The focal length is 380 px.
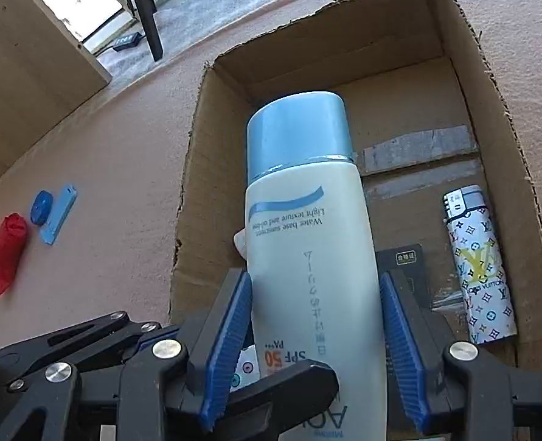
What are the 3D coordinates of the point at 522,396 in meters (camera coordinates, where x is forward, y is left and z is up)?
(0.063, -0.053, -0.041)

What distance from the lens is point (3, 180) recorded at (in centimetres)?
66.6

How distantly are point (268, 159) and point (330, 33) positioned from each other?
0.139 meters

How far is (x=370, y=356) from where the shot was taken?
0.110 meters

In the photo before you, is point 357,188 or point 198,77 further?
point 198,77

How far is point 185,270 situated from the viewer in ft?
0.663

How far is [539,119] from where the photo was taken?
0.568 feet

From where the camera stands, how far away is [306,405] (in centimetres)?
10.0

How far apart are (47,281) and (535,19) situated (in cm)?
55.9

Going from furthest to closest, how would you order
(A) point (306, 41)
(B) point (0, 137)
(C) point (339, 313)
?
1. (B) point (0, 137)
2. (A) point (306, 41)
3. (C) point (339, 313)

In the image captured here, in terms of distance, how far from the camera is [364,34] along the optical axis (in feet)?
0.702

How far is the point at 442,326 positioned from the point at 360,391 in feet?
0.122

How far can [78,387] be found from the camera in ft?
0.235

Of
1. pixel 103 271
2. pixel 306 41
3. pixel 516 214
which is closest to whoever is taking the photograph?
pixel 516 214

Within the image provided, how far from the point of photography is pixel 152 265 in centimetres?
30.5

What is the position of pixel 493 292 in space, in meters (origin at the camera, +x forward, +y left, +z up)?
(0.149, -0.100, -0.036)

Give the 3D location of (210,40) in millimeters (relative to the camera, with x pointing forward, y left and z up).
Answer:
(381, 72, 198)

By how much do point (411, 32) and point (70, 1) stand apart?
0.590 m

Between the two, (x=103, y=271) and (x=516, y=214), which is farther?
(x=103, y=271)

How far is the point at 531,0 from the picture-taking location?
0.194 meters

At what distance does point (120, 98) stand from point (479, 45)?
434mm

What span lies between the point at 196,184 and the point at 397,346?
16.1 cm

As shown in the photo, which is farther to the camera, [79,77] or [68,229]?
[79,77]
